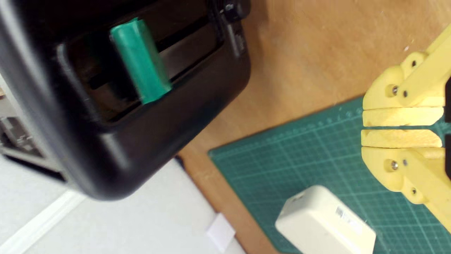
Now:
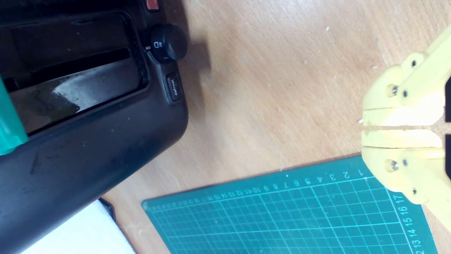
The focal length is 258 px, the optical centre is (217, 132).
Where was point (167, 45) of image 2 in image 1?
[237, 6]
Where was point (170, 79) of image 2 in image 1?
[238, 35]
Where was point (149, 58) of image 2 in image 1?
[222, 20]
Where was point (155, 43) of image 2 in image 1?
[227, 6]
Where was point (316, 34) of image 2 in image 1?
out of view
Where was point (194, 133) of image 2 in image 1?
[254, 83]
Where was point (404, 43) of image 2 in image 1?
out of view
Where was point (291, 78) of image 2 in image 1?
[342, 19]
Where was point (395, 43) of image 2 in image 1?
out of view
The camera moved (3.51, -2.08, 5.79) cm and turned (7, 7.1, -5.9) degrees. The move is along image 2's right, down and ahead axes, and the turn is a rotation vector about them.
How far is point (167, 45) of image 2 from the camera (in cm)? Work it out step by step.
Same point in image 1: (237, 6)
Lens distortion: small
Corrected for the turn = (237, 6) rotated by (-7, -7.1, 5.9) degrees = (215, 44)
Shift in x = 215 − 167 = 48 px
Pixels from centre = 215 − 217 = -2 px
Depth = (focal length × move right − pixels from centre × move ahead) / shift = (258 × 3.51 − (-2) × 5.79) / 48 = (905.58 − (-11.58)) / 48 = 917.16 / 48 = 19.1 cm
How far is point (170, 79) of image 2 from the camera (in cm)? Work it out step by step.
Same point in image 1: (238, 35)
Lens distortion: small
Corrected for the turn = (238, 35) rotated by (-7, -7.1, 5.9) degrees = (214, 71)
Shift in x = 214 − 170 = 44 px
Pixels from centre = 214 − 217 = -3 px
Depth = (focal length × move right − pixels from centre × move ahead) / shift = (258 × 3.51 − (-3) × 5.79) / 44 = (905.58 − (-17.37)) / 44 = 922.95 / 44 = 21.0 cm
